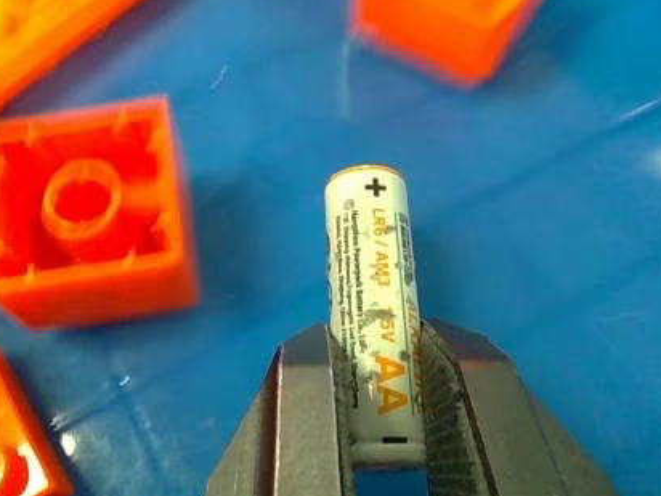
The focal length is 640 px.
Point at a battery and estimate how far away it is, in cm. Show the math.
Position in the image: (373, 284)
Edges: (330, 318), (418, 314)
Span in pixels = sqrt((418 - 330)^2 + (318 - 314)^2) = 88 px
Actual span: about 1.4 cm
Distance = focal length * actual span / span in pixels = 640 * 1.4 / 88 = 10.2 cm
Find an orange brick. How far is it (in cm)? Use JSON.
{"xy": [2, 474], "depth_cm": 10.2}
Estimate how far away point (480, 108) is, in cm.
13.7
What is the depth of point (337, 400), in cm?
7.8
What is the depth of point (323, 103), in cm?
14.2
